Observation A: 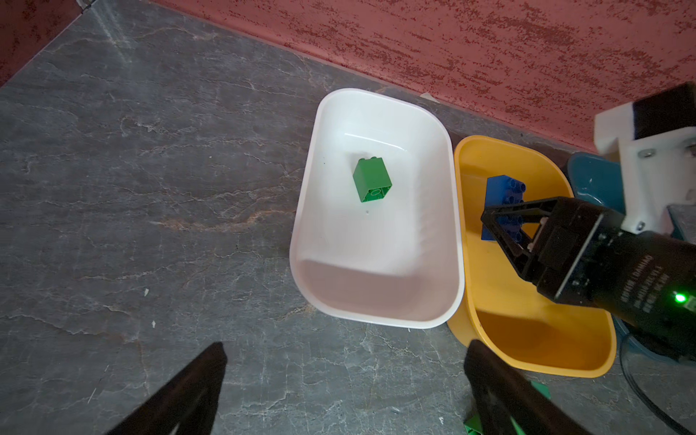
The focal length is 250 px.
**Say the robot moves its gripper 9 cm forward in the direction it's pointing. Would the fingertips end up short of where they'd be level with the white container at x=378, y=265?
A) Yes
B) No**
A

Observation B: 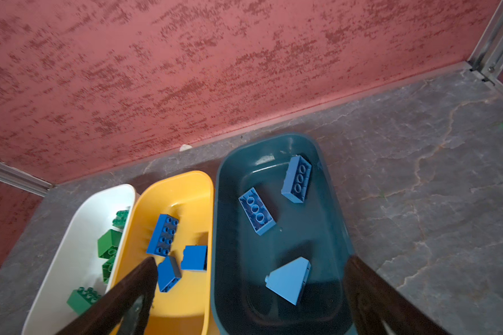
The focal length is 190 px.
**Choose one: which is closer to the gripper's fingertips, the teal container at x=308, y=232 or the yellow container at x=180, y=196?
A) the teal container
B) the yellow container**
A

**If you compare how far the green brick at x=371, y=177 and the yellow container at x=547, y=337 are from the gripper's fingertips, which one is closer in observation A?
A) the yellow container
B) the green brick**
B

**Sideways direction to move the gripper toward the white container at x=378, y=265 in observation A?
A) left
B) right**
B

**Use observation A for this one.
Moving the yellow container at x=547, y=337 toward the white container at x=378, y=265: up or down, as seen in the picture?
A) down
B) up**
B

